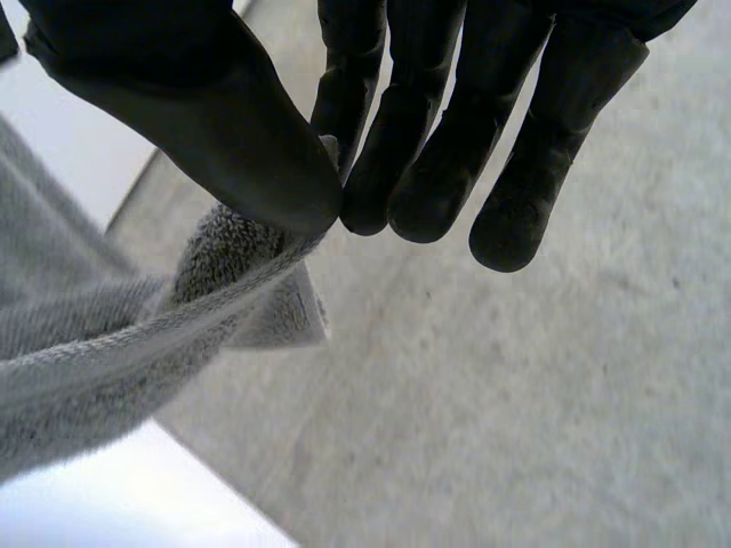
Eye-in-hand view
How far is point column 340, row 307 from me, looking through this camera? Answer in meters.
0.737
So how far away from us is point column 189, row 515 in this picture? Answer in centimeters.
59.9
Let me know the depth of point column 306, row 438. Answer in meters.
0.702
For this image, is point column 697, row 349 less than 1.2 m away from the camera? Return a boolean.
True
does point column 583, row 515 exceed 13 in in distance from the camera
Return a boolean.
True
